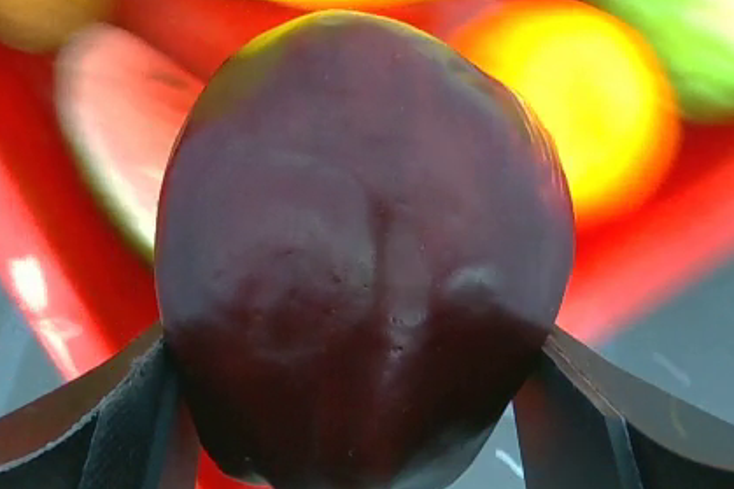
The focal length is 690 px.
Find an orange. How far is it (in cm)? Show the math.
Pixel: (580, 65)
Edges: (520, 1), (653, 190)
Size in the image = √((653 − 520)² + (190 − 1)²) = 231 px
Actual size ≈ 7.3 cm
Depth = focal length × actual size / size in the image = 690 × 7.3 / 231 = 21.8 cm
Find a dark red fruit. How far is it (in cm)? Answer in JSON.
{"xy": [363, 248], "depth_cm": 9.8}
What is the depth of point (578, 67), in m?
0.209
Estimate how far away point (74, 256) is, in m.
0.177
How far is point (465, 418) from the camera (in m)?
0.113
